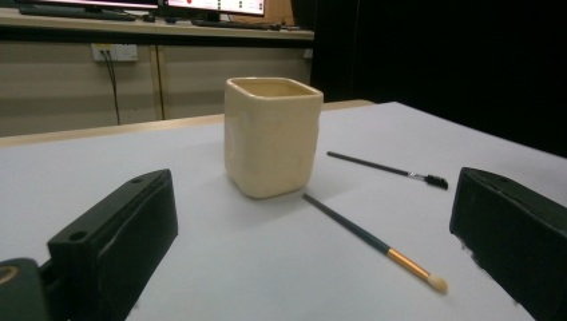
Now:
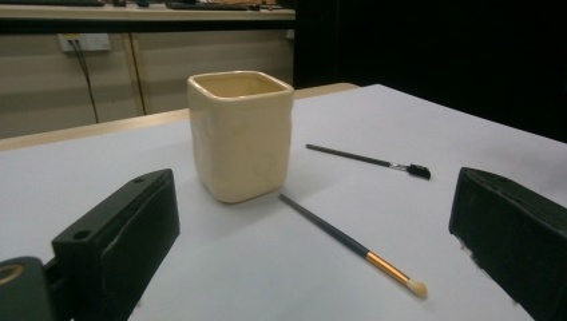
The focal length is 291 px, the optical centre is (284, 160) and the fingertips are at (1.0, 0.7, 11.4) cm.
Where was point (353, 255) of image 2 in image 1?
[374, 251]
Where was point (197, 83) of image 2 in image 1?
[235, 84]
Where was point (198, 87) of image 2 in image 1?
[236, 87]
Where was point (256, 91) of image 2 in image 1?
[288, 94]
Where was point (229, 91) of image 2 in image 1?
[263, 93]
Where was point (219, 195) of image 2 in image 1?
[248, 190]
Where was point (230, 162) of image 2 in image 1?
[261, 158]
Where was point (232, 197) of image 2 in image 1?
[259, 192]
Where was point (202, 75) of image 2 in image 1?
[238, 78]
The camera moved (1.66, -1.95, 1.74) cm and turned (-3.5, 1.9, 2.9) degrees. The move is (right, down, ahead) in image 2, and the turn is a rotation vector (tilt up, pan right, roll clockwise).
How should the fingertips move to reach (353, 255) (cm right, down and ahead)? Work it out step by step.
Same point in image 1: (374, 251)
Lens distortion: small
With the camera's turn undone = (374, 251) rotated by (3.5, -1.9, -2.9) degrees = (366, 227)
Disparity in y = 227 − 255 = -28 px
Pixels from centre = 227 − 160 = 67 px
Depth = (focal length × move down − pixels from centre × move ahead) / disparity = (291 × (-1.95) − 67 × 1.74) / (-28) = (-567.45 − 116.58) / (-28) = -684.03 / (-28) = 24.4 cm
Right of the camera = (x − centre x) × depth / focal length = (353 − 284) × 24.4 / 291 = 5.8 cm
Down from the camera = (y − centre y) × depth / focal length = (255 − 160) × 24.4 / 291 = 8.0 cm
From the fingertips = (right, down, depth) − fingertips = (5.8, 8.0, 24.4) − (1.0, 0.7, 11.4) = (4.8, 7.3, 13.0) cm
If I closed now, would that point be between the fingertips? no
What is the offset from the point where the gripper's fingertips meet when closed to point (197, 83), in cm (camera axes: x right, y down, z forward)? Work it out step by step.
Same point in image 1: (235, 84)
Lens distortion: small
With the camera's turn undone = (235, 84) rotated by (3.5, -1.9, -2.9) degrees = (220, 67)
Disparity in x = 220 − 197 = 23 px
Pixels from centre = 220 − 284 = -64 px
Depth = (focal length × move right − pixels from centre × move ahead) / disparity = (291 × 1.66 − (-64) × 1.74) / 23 = (483.06 − (-111.36)) / 23 = 594.42 / 23 = 25.8 cm
Right of the camera = (x − centre x) × depth / focal length = (197 − 284) × 25.8 / 291 = -7.7 cm
Down from the camera = (y − centre y) × depth / focal length = (83 − 160) × 25.8 / 291 = -6.8 cm
From the fingertips = (right, down, depth) − fingertips = (-7.7, -6.8, 25.8) − (1.0, 0.7, 11.4) = (-8.7, -7.5, 14.4) cm
If I closed now, would that point be between the fingertips? no
